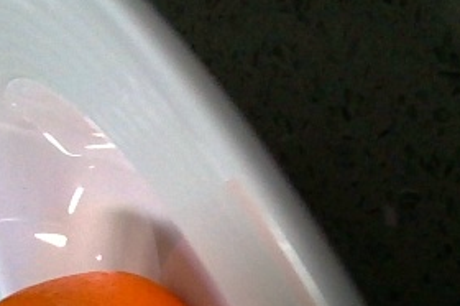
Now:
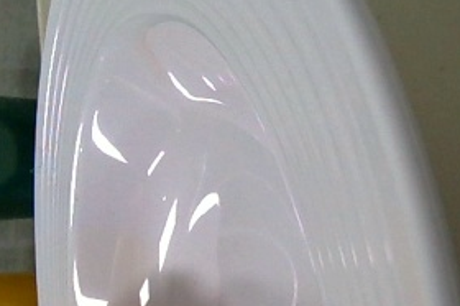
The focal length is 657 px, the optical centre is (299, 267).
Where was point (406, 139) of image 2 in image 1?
moved
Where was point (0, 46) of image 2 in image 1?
out of view
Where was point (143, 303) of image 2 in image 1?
out of view
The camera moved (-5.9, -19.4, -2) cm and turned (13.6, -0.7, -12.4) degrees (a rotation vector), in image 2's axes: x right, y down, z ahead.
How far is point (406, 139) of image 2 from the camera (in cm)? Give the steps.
Match in image 1: it moved, so can't triangulate
Depth by eye ≈ 6.3 cm
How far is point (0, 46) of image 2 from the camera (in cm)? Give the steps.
Match in image 1: out of view, so can't triangulate
Depth by eye ≈ 42.2 cm
